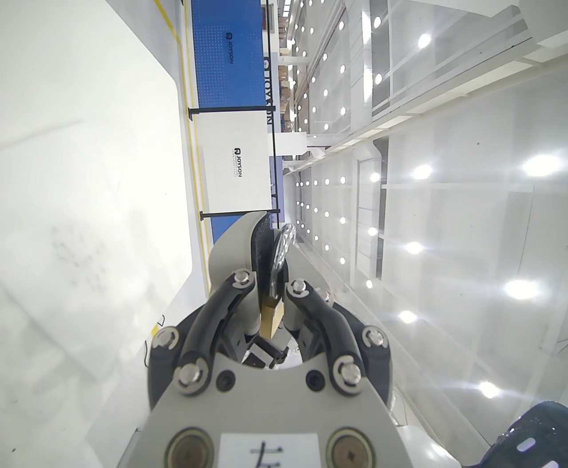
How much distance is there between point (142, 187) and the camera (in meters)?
0.420

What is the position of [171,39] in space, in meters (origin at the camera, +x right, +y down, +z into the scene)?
(-1.227, -2.276, 2.315)

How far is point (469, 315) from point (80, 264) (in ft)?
27.763

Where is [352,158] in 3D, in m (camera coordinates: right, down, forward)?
(3.588, -3.577, 9.938)

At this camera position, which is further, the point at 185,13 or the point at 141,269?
the point at 185,13

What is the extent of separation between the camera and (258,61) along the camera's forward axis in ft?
9.020

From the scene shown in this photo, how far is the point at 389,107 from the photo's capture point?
746.7cm

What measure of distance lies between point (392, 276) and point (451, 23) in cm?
810.3

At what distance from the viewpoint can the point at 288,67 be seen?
11553 millimetres

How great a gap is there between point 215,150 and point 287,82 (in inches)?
452.02

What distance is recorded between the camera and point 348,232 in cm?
1087.5

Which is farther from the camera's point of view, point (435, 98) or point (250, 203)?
point (435, 98)

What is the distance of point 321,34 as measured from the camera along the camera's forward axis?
32.060ft

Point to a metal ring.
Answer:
(282, 249)

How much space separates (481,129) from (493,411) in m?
7.816

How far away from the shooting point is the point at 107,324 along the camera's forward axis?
308 mm

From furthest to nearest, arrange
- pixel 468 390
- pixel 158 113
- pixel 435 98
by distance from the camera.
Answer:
pixel 468 390, pixel 435 98, pixel 158 113

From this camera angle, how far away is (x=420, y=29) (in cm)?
577.6

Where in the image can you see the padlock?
(270, 317)
